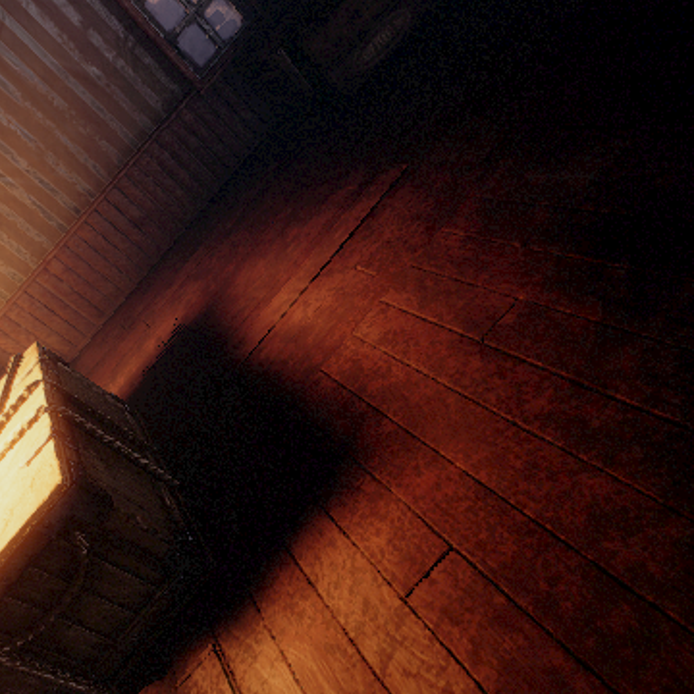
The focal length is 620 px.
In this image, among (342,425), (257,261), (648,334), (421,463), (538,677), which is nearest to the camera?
(538,677)

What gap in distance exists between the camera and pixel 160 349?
498 cm

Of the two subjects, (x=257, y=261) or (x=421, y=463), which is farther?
(x=257, y=261)

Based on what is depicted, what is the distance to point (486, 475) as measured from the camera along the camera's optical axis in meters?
2.26

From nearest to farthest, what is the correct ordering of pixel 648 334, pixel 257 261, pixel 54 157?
pixel 648 334, pixel 257 261, pixel 54 157

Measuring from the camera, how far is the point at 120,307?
642 centimetres

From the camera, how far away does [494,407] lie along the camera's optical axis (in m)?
2.44

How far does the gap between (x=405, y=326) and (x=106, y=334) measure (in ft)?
13.5

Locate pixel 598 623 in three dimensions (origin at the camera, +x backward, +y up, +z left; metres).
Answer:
(-1.73, -0.77, -0.69)

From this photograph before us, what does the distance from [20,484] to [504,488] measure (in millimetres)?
2029

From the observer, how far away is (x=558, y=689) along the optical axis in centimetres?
167

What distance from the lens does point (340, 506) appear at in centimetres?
261

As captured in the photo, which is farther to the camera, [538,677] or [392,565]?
[392,565]

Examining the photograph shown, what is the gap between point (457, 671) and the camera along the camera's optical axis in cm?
186

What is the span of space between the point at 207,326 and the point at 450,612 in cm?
318

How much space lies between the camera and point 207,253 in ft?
18.6

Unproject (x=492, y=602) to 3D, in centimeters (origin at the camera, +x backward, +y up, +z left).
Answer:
(-194, -81, -45)

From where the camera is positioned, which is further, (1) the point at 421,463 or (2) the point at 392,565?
(1) the point at 421,463

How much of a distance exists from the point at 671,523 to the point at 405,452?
1.04 meters

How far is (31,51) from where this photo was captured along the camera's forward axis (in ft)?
18.2

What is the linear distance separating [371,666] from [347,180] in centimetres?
348

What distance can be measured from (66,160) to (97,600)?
15.4ft

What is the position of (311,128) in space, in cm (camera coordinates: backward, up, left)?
(-592, 202, 36)
